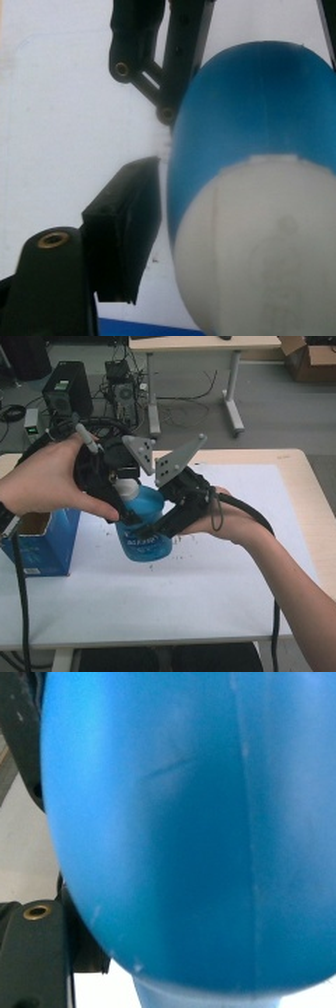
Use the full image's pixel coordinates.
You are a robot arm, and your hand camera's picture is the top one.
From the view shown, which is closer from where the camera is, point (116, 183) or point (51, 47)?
point (116, 183)

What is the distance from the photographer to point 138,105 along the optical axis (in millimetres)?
402

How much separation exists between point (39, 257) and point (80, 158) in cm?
36.8

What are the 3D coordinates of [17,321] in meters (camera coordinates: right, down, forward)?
(-0.024, 0.025, 0.054)

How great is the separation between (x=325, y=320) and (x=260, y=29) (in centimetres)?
36.7

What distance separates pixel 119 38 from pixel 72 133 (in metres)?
0.343

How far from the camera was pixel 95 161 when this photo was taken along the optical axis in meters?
0.418

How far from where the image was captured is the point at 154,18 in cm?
10.8

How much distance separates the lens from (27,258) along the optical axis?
0.069 meters

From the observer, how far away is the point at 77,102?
0.430 meters

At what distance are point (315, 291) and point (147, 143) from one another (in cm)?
34.5

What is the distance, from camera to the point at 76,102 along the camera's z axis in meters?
0.431

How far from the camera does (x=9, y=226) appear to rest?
456mm

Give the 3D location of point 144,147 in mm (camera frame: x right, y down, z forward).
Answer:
(-28, -26, 397)

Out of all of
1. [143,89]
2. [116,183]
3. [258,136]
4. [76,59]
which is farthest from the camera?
[76,59]

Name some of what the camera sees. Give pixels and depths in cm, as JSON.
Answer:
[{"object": "cap", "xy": [279, 245], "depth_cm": 6.1}]

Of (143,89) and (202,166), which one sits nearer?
(202,166)

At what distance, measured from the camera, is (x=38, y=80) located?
45.1cm
